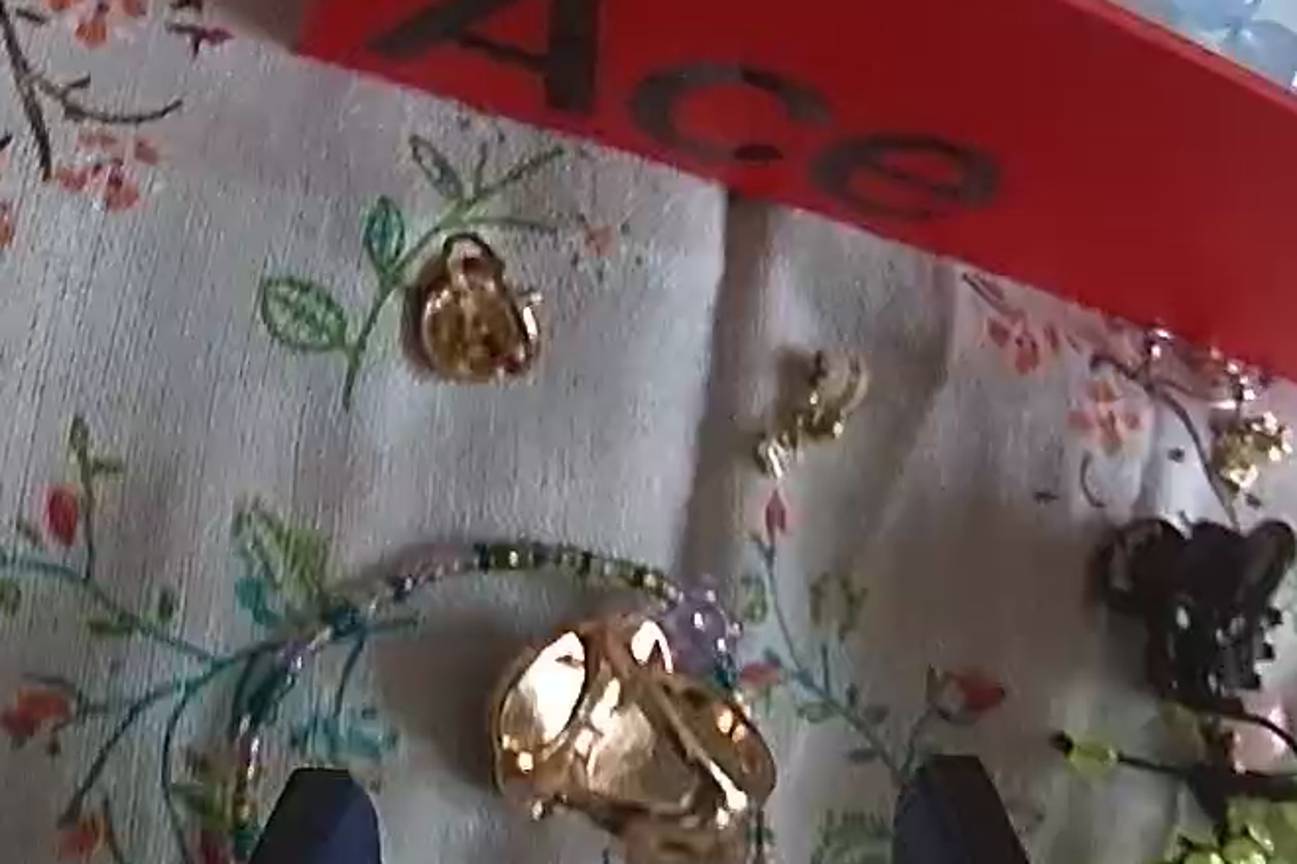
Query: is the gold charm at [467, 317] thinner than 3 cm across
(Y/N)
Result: Y
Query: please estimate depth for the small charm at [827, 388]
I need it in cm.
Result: 17.3 cm
